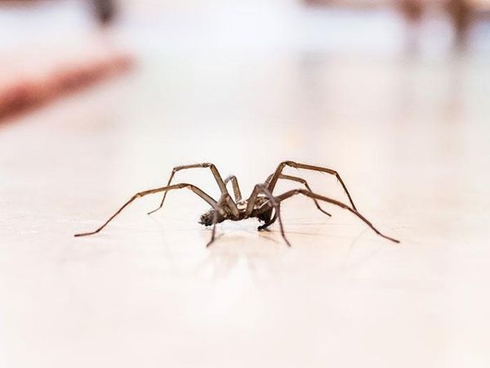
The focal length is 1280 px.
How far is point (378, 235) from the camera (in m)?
0.241
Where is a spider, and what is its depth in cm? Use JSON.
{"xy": [249, 205], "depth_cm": 23.7}
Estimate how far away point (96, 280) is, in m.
0.212
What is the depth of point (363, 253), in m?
0.229
